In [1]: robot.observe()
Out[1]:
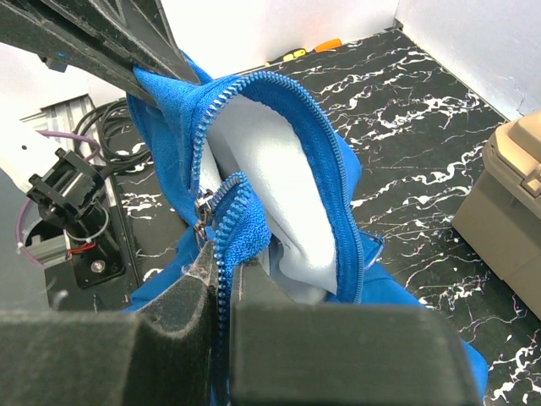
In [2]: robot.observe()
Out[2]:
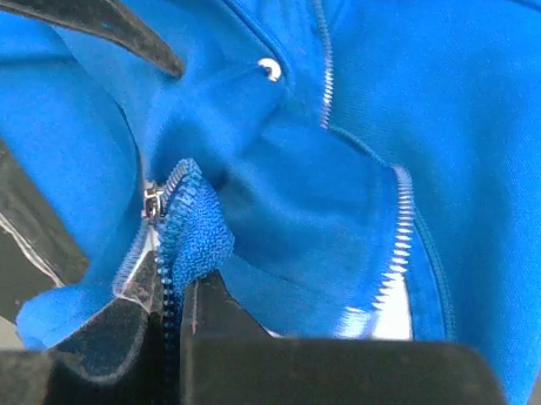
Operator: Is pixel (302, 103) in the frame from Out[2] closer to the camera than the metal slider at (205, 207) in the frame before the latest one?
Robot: no
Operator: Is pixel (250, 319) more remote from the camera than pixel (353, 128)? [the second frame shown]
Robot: no
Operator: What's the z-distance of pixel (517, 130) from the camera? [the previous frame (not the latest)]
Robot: around 408 millimetres
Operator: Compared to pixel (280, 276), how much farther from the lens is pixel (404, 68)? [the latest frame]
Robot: around 109 millimetres
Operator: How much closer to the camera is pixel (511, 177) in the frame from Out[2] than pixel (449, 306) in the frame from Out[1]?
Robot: 274 millimetres
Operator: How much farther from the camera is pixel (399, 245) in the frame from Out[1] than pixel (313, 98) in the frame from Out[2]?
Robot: 264 millimetres
